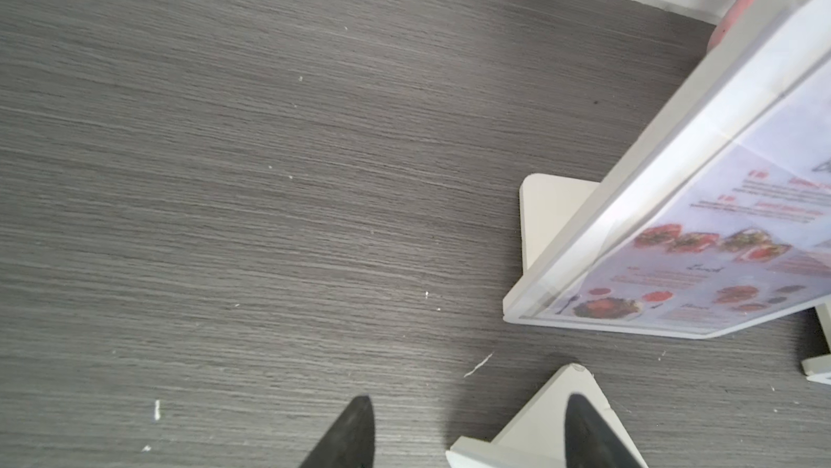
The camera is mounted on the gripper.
1. What planar move lines the claw up with the white dim sum menu at 822,206, no forward motion in metres?
Right 0.126 meters; up 0.036 meters
2. distance from camera to the white dim sum menu at 822,206 in metres?
0.123 meters
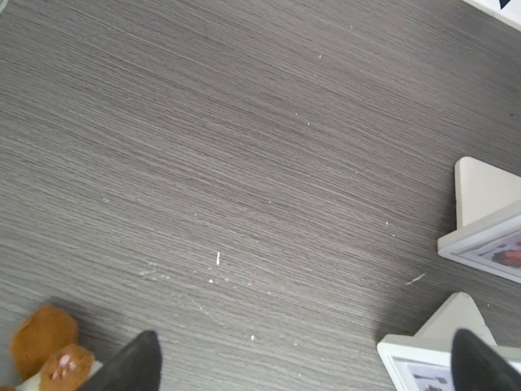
3. What planar move lines the claw up with the plush toy at 53,365, no forward motion in metres?
Left 0.153 meters; down 0.095 meters
4. distance from camera to the plush toy at 53,365 in metres?
0.189 meters
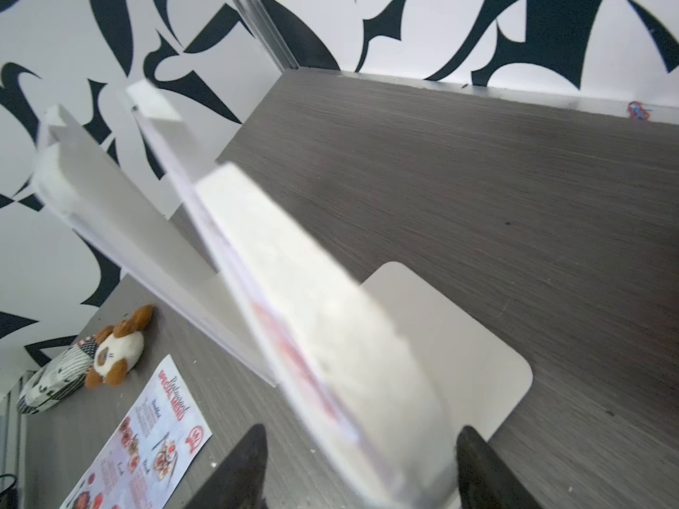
5. What planar move lines the claw up with the white menu holder at 82,186, no forward motion in metres?
Left 0.131 meters; up 0.059 meters
6. distance from camera to the Dim Sum menu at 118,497 in metres?
0.321 meters
